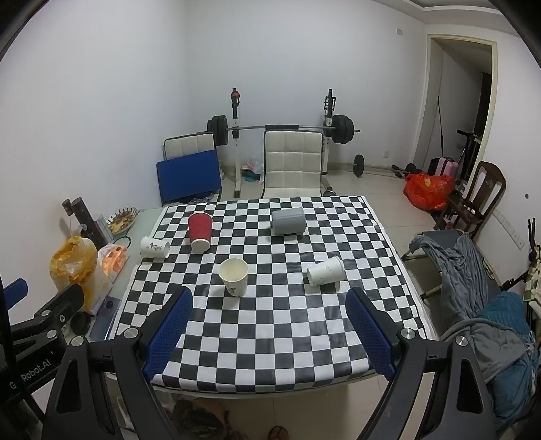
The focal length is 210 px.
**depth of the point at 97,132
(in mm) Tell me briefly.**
The point at 97,132 appears at a camera distance of 666 millimeters.

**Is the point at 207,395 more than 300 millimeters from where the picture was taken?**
Yes

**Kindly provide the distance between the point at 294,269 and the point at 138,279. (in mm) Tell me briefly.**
The distance separating the point at 294,269 and the point at 138,279 is roughly 497 millimeters.

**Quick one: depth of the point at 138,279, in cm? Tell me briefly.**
The range from the camera to the point at 138,279 is 56.6 centimeters.

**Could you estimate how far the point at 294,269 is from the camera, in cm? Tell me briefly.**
The distance between the lens and the point at 294,269 is 61.2 centimeters.

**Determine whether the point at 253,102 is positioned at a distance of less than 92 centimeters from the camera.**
No

